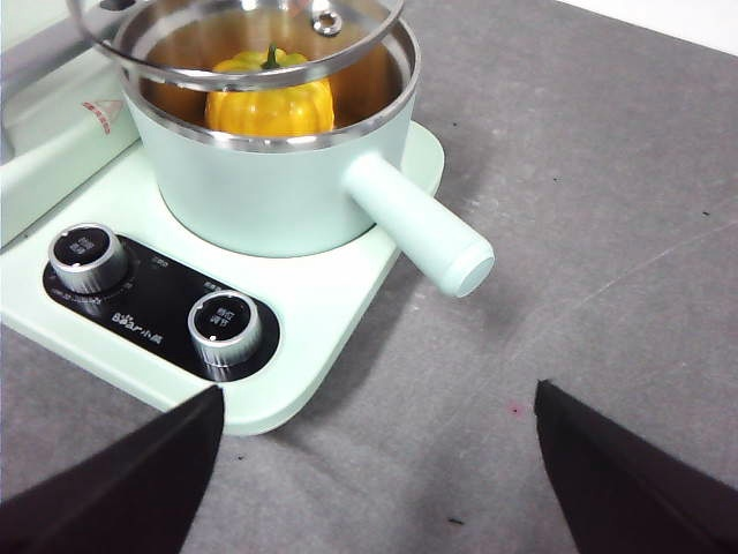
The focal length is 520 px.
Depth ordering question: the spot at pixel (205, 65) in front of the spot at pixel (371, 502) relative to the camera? No
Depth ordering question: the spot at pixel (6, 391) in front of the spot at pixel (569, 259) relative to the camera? Yes
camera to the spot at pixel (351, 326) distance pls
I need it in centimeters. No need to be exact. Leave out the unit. 28
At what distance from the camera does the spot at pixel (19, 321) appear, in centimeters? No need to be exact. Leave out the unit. 26
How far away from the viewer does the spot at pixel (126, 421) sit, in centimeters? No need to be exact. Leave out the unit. 29
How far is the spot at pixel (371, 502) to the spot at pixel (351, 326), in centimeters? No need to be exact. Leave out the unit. 9
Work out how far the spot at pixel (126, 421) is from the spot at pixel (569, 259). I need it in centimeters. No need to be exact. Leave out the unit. 32
